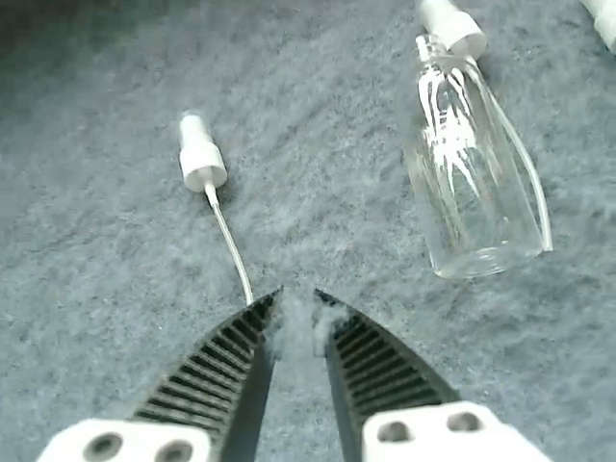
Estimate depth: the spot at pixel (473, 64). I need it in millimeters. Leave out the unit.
210
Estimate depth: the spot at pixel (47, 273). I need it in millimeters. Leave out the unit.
259
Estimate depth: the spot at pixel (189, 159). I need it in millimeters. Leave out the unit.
233
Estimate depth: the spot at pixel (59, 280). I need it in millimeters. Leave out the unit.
255
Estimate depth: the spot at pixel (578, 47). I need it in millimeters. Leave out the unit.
205
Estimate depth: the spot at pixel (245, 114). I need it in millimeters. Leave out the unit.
252
